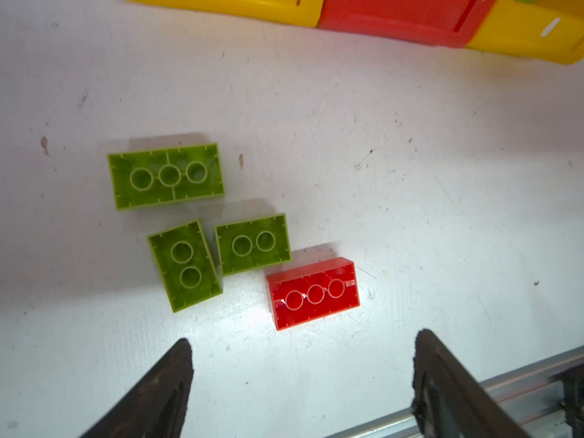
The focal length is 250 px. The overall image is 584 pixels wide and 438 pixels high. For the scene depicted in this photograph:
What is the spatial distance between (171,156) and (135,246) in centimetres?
6.4

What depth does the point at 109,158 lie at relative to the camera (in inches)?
5.51

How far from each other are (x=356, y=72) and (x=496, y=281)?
0.228 meters

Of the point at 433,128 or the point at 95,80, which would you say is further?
the point at 433,128

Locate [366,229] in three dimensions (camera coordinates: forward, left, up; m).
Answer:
(0.209, -0.062, -0.008)

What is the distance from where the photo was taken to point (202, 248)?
0.159 metres

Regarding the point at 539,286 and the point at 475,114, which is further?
the point at 539,286

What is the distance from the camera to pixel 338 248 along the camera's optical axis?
0.666ft

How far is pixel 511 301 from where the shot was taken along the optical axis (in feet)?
0.827

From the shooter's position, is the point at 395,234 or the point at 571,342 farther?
the point at 571,342

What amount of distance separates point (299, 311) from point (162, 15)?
0.213 m

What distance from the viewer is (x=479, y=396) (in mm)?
64

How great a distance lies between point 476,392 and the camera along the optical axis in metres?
0.066

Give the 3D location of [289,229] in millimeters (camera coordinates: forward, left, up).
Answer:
(192, 2, -7)

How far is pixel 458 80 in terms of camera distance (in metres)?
0.227

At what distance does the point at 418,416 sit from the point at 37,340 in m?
0.217

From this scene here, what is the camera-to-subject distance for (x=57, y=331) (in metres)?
0.155

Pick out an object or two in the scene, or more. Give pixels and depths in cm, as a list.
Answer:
- tabletop (463, 190): 23.2 cm
